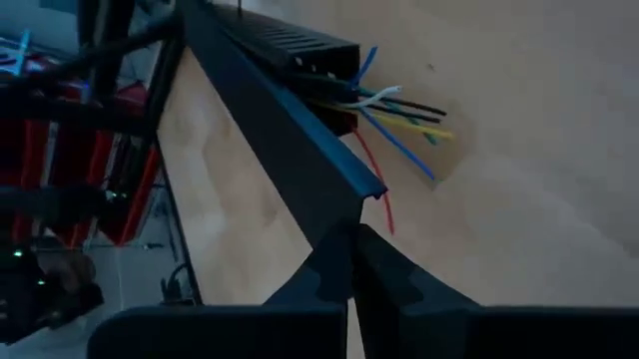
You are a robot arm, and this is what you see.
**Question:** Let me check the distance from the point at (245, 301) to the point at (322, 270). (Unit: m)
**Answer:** ~0.323 meters

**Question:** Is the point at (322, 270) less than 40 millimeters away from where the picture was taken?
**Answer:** no

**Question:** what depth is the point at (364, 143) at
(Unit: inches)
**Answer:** ~9.9 inches

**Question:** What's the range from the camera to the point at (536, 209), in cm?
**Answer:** ~15.9 centimeters

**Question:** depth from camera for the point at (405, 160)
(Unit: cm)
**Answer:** ~22.2 centimeters

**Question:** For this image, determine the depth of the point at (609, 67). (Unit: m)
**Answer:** ~0.144 meters

